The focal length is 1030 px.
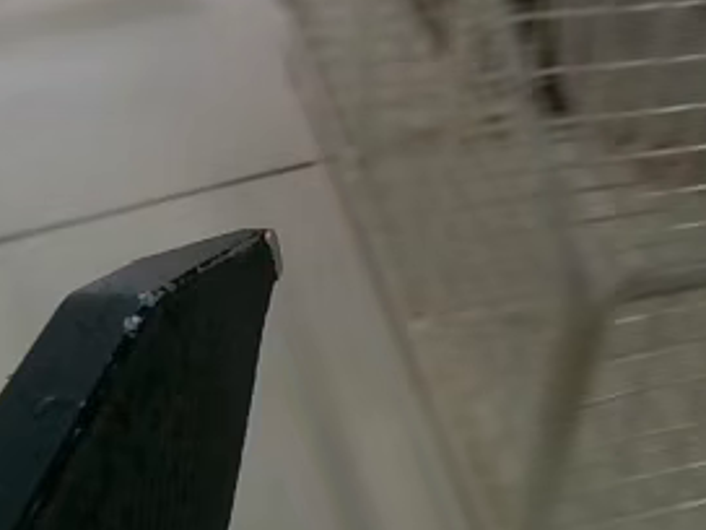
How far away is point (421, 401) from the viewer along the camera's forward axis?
227 millimetres

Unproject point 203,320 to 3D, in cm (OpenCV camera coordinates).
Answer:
(-1.1, 0.4, 8.5)

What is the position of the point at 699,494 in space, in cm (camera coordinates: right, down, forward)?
(7.2, 4.8, 20.8)

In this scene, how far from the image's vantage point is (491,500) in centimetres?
20.9

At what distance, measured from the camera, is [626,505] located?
0.679ft

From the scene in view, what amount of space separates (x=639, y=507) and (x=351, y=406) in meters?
0.065

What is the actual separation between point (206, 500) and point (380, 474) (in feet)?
0.439

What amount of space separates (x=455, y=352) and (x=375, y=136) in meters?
0.061

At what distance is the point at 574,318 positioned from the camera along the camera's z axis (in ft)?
0.410

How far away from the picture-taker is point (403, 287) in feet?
0.818

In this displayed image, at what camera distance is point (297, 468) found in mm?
217

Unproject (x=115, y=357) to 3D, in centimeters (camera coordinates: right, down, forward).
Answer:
(-1.5, 0.6, 7.2)

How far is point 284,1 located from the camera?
0.348 metres

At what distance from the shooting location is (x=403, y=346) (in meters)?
0.238

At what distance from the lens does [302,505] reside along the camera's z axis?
211mm
